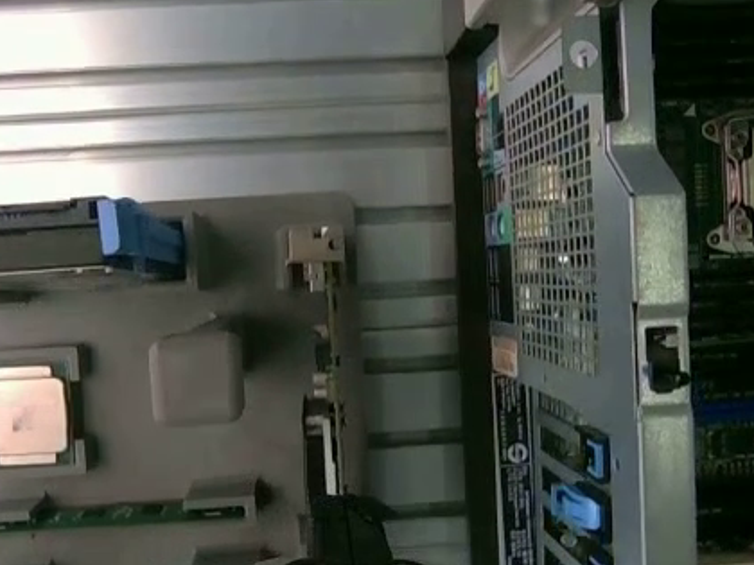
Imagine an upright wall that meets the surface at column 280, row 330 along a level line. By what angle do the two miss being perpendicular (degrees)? 1 deg.
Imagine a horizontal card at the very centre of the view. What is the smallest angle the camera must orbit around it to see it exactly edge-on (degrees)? 83 deg.
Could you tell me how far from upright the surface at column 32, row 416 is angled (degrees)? 90 deg.
